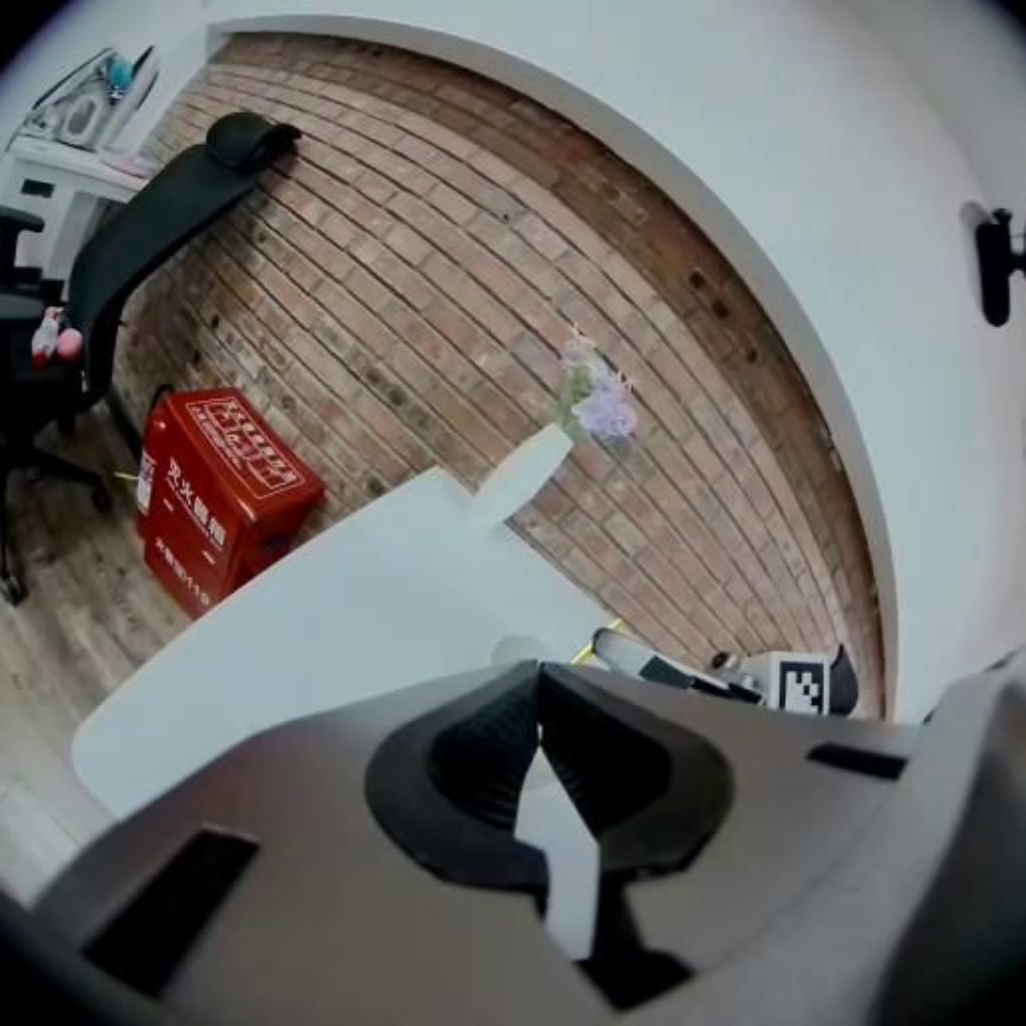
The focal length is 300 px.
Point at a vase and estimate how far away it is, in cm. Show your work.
Position in the image: (528, 467)
Edge pixels: (473, 523), (564, 432)
Apparent size = √((564 − 473)² + (523 − 432)²) = 129 px
Physical size ≈ 20.8 cm
Distance = focal length × physical size / apparent size = 300 × 20.8 / 129 = 48.4 cm
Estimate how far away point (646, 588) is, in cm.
70.3
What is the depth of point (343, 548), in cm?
26.1
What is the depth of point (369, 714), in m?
0.062
